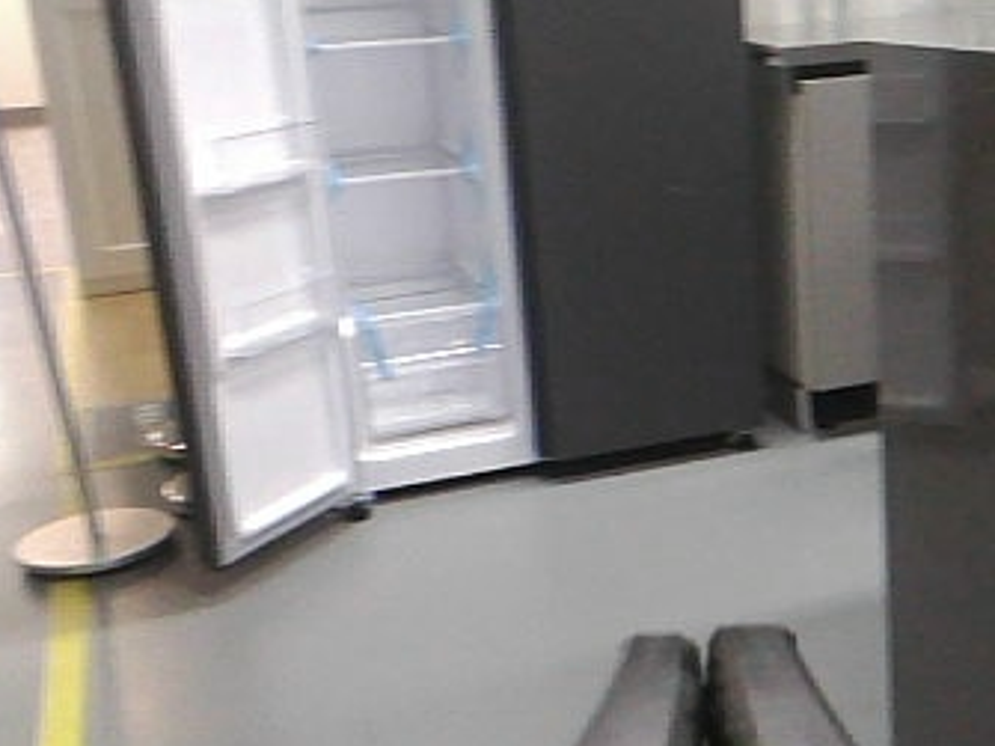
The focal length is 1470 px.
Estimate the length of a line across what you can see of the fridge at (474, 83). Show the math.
Physical size ~ 111.5 cm
Edges: (138, 140), (741, 39)
Size in pixels = sqrt((741 - 138)**2 + (140 - 39)**2) = 611 px
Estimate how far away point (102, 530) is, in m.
2.710
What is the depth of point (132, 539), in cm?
266.4
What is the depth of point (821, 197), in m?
2.964
